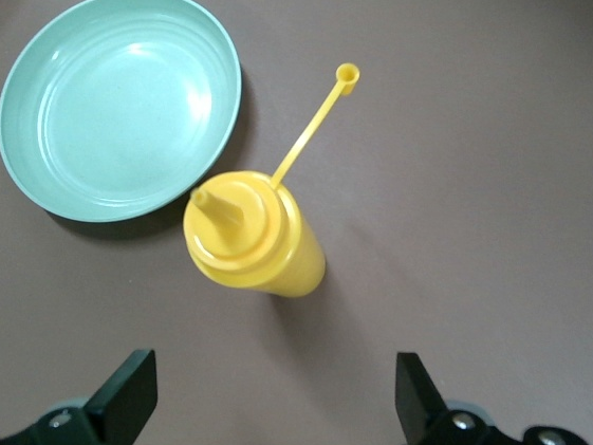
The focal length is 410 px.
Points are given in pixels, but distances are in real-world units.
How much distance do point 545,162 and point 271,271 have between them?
0.236m

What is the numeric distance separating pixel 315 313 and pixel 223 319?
66 mm

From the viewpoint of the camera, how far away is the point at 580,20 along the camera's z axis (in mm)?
307

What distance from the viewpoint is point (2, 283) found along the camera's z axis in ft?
1.065

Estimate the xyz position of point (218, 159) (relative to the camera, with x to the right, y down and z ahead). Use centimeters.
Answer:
(-6.1, -5.0, 32.2)

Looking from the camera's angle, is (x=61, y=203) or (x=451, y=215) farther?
(x=61, y=203)

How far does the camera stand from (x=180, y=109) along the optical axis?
13.02 inches

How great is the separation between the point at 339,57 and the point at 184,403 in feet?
0.935

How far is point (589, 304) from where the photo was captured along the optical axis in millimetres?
262

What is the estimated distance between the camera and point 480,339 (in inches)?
10.49

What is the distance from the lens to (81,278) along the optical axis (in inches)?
12.45

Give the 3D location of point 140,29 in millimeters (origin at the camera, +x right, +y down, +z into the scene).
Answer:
(-134, -166, 348)

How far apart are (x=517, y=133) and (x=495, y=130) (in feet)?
0.052

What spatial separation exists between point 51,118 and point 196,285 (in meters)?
0.191

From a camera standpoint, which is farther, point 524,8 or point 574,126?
point 524,8

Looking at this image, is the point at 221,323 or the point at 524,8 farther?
the point at 524,8

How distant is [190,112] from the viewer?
0.329 meters

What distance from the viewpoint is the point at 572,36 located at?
305 millimetres

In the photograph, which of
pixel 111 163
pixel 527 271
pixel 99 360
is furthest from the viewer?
pixel 111 163

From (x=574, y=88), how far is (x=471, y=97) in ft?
0.246

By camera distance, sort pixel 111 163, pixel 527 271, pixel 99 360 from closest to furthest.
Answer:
pixel 527 271 < pixel 99 360 < pixel 111 163

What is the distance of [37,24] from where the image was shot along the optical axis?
377 millimetres

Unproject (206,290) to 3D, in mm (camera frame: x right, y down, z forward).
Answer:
(-65, 49, 300)
